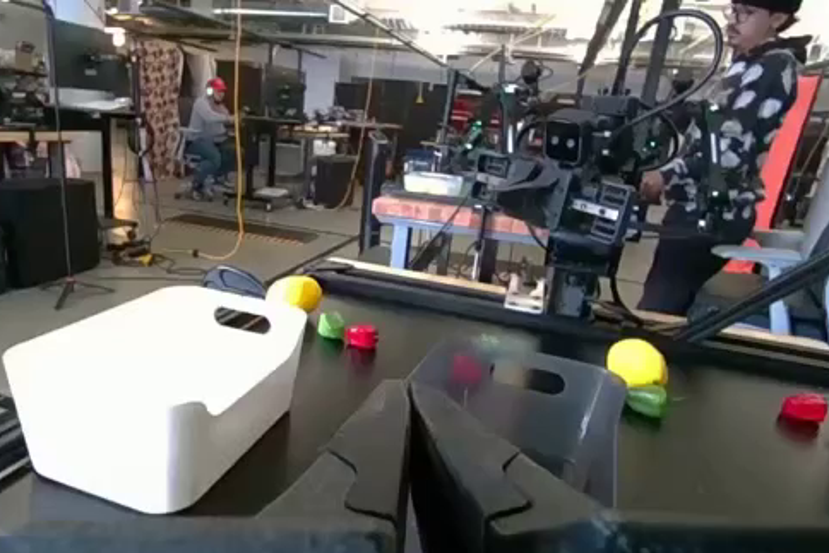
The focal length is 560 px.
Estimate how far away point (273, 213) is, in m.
5.128
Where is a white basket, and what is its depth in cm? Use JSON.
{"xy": [124, 430], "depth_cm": 31.8}
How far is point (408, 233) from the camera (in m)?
1.859
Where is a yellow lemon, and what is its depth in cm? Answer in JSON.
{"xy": [634, 360], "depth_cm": 55.2}
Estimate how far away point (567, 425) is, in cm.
42.7
